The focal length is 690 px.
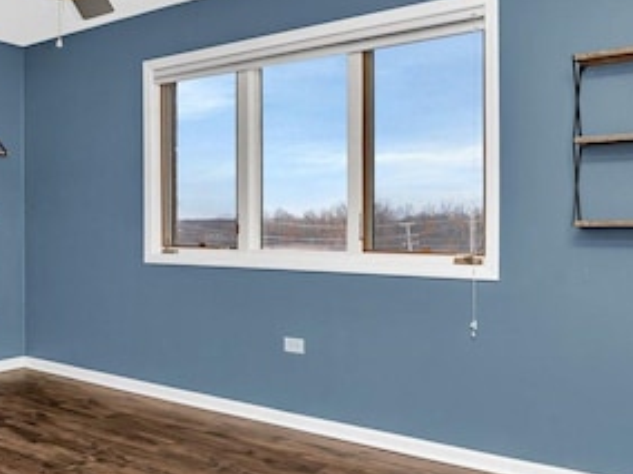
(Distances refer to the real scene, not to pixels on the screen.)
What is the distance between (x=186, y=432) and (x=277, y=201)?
59.3 inches

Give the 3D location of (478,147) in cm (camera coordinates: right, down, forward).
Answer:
(82, -46, 364)

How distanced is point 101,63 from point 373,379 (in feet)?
10.1

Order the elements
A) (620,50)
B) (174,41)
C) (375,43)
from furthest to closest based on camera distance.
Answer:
(174,41) > (375,43) > (620,50)

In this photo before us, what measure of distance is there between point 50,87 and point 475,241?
3.64 metres

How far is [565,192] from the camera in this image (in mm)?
3299

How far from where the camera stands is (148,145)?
4.79 meters

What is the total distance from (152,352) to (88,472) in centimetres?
150

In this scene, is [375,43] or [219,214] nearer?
[375,43]

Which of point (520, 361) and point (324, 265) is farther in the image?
point (324, 265)

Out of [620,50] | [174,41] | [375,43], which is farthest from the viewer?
[174,41]

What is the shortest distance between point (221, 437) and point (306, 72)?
2225 millimetres

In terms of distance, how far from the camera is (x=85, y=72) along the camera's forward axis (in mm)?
5146

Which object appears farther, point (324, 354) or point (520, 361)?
point (324, 354)

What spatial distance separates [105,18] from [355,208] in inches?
96.8

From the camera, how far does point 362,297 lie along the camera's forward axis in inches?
154

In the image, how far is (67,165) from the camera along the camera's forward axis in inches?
208

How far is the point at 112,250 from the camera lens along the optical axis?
5.03m

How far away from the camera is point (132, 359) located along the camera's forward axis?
4.92m

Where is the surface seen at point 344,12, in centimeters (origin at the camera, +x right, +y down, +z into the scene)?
(15, -128, 391)

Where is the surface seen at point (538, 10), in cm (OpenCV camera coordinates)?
(103, -108, 334)

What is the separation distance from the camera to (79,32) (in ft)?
16.9

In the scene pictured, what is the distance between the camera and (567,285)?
10.9ft
